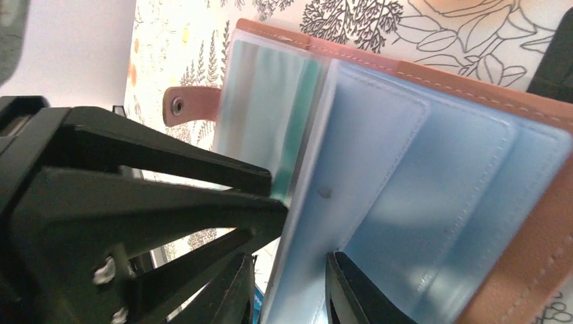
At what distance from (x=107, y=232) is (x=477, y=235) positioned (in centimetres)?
9.6

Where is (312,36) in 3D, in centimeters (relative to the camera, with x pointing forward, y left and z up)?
(11.7, -1.0, 5.2)

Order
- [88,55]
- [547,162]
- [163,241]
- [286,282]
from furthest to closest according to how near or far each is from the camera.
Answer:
[88,55]
[286,282]
[163,241]
[547,162]

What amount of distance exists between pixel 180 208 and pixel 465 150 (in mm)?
81

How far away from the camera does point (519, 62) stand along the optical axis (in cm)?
6.8

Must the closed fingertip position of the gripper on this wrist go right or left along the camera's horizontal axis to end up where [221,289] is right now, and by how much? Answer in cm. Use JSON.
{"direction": "left", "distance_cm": 1.7}

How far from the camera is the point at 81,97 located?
0.444 metres

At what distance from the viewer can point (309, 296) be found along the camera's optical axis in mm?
110

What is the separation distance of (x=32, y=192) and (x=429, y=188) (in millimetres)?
102

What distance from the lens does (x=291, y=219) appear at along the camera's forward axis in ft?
0.376

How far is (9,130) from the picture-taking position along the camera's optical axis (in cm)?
9.9

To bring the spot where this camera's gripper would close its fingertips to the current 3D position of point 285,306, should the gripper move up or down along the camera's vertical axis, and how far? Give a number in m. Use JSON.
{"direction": "down", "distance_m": 0.025}

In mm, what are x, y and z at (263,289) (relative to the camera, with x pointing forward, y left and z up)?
(160, 14, -69)

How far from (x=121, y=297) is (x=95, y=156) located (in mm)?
49

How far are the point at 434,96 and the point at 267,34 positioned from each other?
3.45 inches

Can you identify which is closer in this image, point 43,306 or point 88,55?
point 43,306

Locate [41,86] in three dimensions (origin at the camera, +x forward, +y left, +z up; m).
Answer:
(0.406, 0.349, 0.111)

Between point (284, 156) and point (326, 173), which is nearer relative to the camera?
point (326, 173)

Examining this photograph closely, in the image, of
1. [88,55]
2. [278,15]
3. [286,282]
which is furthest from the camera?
[88,55]

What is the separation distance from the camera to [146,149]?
107 mm

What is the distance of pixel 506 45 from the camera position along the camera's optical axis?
70 mm

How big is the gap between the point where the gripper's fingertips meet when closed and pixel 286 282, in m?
0.026

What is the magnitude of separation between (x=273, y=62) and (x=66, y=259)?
0.345ft

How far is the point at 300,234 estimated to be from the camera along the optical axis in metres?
0.110

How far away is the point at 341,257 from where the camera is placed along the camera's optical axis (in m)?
0.086

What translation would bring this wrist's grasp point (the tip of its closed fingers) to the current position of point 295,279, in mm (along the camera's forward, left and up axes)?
(18, -1, -11)

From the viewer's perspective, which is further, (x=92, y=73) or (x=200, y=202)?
(x=92, y=73)
